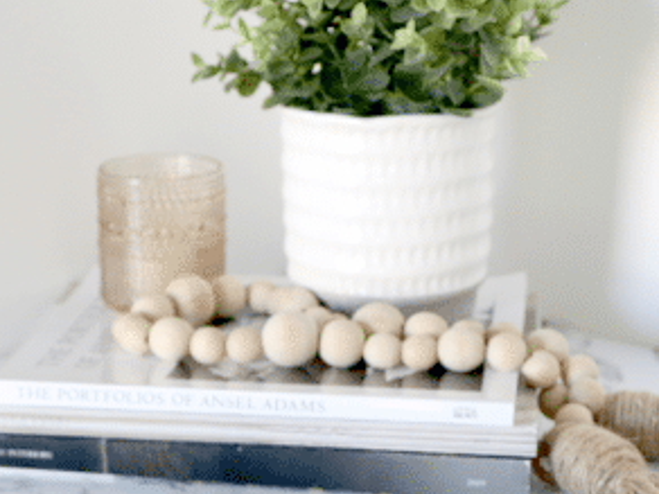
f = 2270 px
distance from camera to the wooden bead garland at (308, 330) (centimeters)? Digits only.
117.5
Checking: how far is the textured white pot at (387, 204) from my camera right now (centimeters)? Digits only.
120.7
Between the wooden bead garland at (308, 330) and the textured white pot at (387, 204), what's the distance (centimeters)? Digits only.
8.8
What's the distance from my viewpoint to the white book at (260, 429) (centimeters)? Digits only.
114.9
Depth estimate for the glass votive holder at (156, 222), please. Use centimeters. Digits only.
128.4
Could you estimate how far pixel (113, 481) is from the camera (centimeters)? Digits only.
118.0
